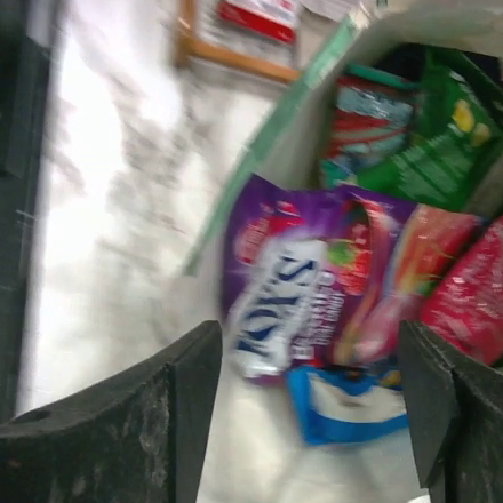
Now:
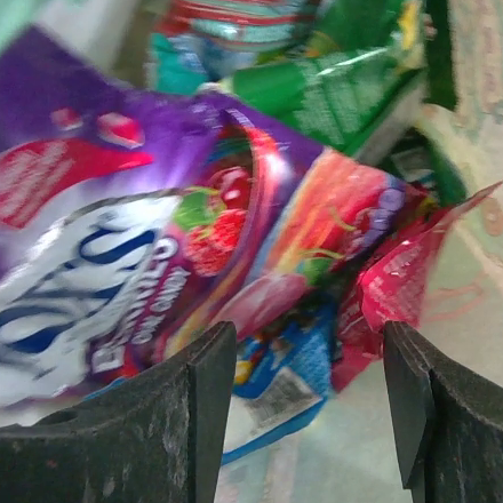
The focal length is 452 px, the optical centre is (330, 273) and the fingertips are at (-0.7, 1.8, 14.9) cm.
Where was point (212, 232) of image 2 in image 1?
[353, 266]
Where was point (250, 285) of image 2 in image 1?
[383, 301]
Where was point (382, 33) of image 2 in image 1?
[444, 126]
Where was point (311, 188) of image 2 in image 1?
[414, 232]
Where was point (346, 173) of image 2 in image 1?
[441, 219]
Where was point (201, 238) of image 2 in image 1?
[347, 270]
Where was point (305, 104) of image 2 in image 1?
[405, 180]
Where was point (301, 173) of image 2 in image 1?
[403, 223]
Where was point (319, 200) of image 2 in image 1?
[422, 240]
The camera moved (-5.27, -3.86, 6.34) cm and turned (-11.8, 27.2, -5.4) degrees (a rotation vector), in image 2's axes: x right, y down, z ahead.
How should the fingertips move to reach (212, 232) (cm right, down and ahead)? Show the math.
In image 1: (353, 266)
Lens distortion: small
With the camera's turn undone = (353, 266) rotated by (11.8, -27.2, 5.4) degrees = (129, 155)
Disparity in x = 129 - 212 = -83 px
Pixels from centre = 129 - 330 = -201 px
Depth = (focal length × move right - pixels from centre × move ahead) / disparity = (452 × (-5.27) - (-201) × 6.34) / (-83) = (-2382.04 - (-1274.34)) / (-83) = -1107.7 / (-83) = 13.3 cm
Right of the camera = (x - centre x) × depth / focal length = (212 - 330) × 13.3 / 452 = -3.5 cm
Down from the camera = (y - centre y) × depth / focal length = (232 - 273) × 13.3 / 452 = -1.2 cm
From the fingertips = (right, down, depth) - fingertips = (-3.5, -1.2, 13.3) - (-0.7, 1.8, 14.9) = (-2.8, -3.0, -1.6) cm
Would closing now pinch that exact spot? no
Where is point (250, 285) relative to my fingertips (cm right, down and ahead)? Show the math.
In image 1: (383, 301)
Lens distortion: small
With the camera's turn undone = (383, 301) rotated by (11.8, -27.2, 5.4) degrees = (161, 199)
Disparity in x = 161 - 250 = -89 px
Pixels from centre = 161 - 330 = -169 px
Depth = (focal length × move right - pixels from centre × move ahead) / disparity = (452 × (-5.27) - (-169) × 6.34) / (-89) = (-2382.04 - (-1071.46)) / (-89) = -1310.58 / (-89) = 14.7 cm
Right of the camera = (x - centre x) × depth / focal length = (250 - 330) × 14.7 / 452 = -2.6 cm
Down from the camera = (y - centre y) × depth / focal length = (285 - 273) × 14.7 / 452 = 0.4 cm
From the fingertips = (right, down, depth) - fingertips = (-2.6, 0.4, 14.7) - (-0.7, 1.8, 14.9) = (-1.9, -1.4, -0.2) cm
Would closing now pinch that exact spot? maybe
